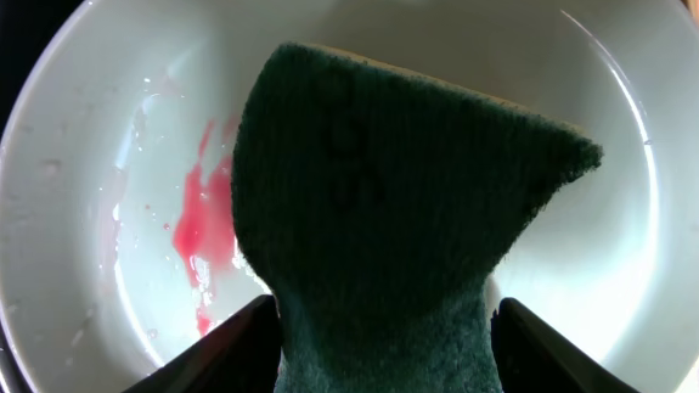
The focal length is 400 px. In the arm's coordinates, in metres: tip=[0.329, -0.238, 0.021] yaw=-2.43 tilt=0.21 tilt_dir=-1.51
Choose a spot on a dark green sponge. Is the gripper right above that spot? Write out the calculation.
Dark green sponge: at (384, 203)
Going straight down, the gripper lands at: (383, 318)
Offset right in the image ≈ -0.001 m
Offset up in the image ≈ 0.033 m
Image right, in the arm's axes = (cos(yaw), sin(yaw)) = (cos(-2.43), sin(-2.43)) = (-0.757, -0.653)
Image up, in the arm's axes = (-sin(yaw), cos(yaw)) = (0.653, -0.757)
Move = offset right × image right + offset up × image up = -0.001 × (-0.757, -0.653) + 0.033 × (0.653, -0.757) = (0.022, -0.024) m
New position = tip + move = (0.329, -0.238) + (0.022, -0.024) = (0.351, -0.262) m
Distance to move = √(0.022² + (-0.024)²) = 0.033 m
Lined up (within 0.02 m)? 0.033 ≥ 0.02, so no
